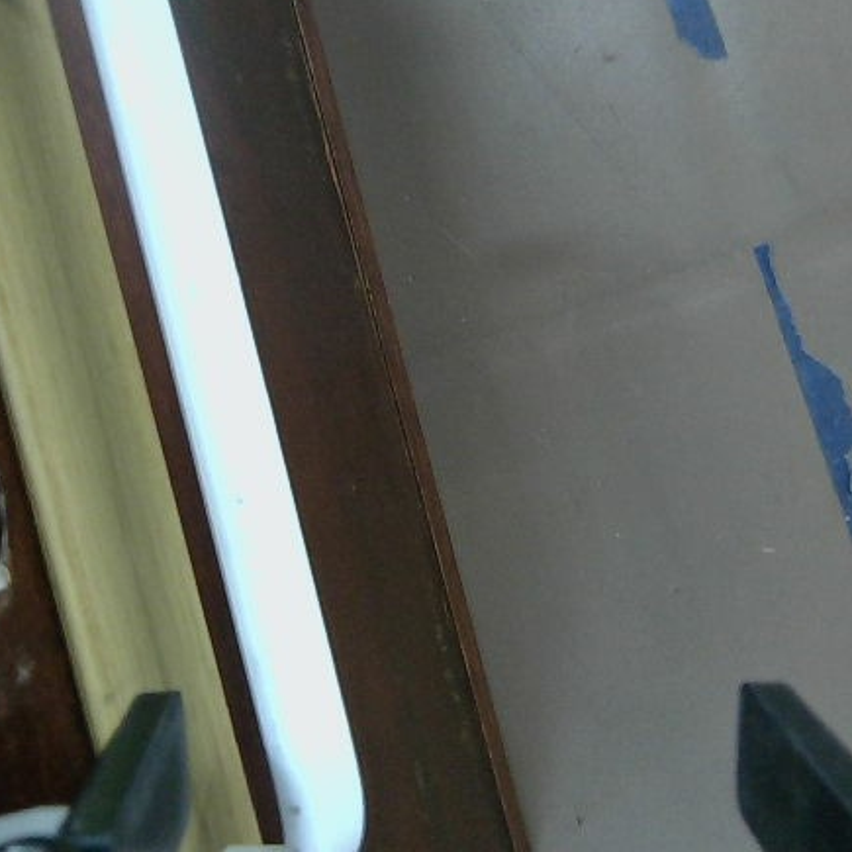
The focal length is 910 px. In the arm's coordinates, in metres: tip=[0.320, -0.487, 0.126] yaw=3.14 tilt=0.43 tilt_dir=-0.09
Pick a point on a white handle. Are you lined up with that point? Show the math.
White handle: pixel (210, 402)
Where the gripper would land: (605, 537)
Error right in the picture: about -0.022 m
Error up in the picture: about 0.058 m
Picture right, in the arm's axes = (cos(yaw), sin(yaw)) = (cos(3.14), sin(3.14)) = (-1.000, 0.002)
Picture up, in the arm's axes = (-sin(yaw), cos(yaw)) = (-0.002, -1.000)
Move = error right * picture right + error up * picture up = -0.022 * (-1.000, 0.002) + 0.058 * (-0.002, -1.000) = (0.022, -0.058) m
New position = tip + move = (0.320, -0.487) + (0.022, -0.058) = (0.342, -0.545) m
Length of the move = sqrt(0.022^2 + (-0.058)^2) = 0.062 m
Lined up (within 0.02 m)? 0.062 >= 0.02, so no
